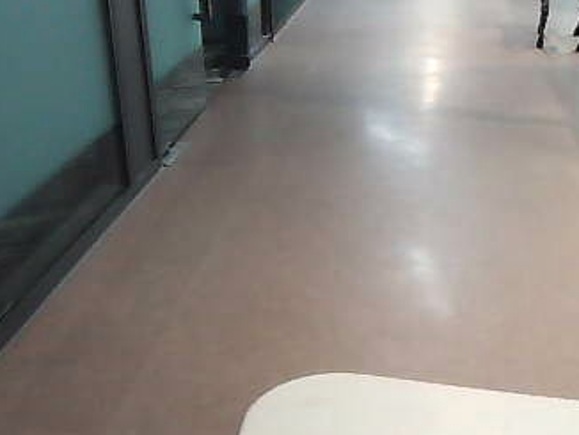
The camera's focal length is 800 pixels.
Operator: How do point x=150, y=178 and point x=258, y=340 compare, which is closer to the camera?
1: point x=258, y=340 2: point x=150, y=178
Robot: 1
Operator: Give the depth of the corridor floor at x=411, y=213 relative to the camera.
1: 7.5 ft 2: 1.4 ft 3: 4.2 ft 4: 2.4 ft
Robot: 1
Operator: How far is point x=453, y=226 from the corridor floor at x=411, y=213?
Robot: 0.4 ft
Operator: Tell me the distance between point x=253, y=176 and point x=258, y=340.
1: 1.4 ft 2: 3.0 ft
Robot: 2
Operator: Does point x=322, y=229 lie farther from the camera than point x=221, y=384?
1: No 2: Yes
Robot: 2
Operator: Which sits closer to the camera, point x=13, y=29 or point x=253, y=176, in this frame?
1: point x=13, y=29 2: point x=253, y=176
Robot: 1
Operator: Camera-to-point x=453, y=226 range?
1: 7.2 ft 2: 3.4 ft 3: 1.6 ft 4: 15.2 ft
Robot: 1
